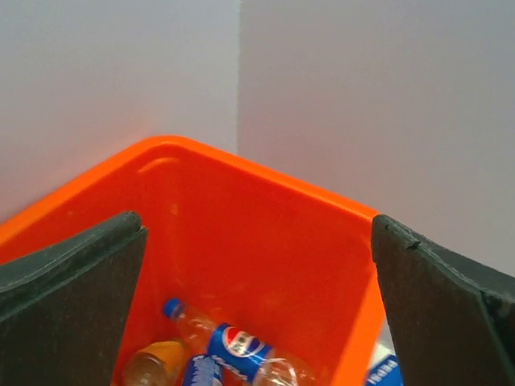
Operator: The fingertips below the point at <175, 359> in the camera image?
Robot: no
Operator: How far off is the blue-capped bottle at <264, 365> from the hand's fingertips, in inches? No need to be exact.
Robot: 14
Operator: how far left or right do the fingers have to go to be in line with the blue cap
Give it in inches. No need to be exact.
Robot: left: 5
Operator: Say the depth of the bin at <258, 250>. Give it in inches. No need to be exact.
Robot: 18
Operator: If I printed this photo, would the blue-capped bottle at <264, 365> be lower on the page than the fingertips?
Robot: yes
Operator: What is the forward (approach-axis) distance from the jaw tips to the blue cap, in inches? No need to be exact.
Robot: 5
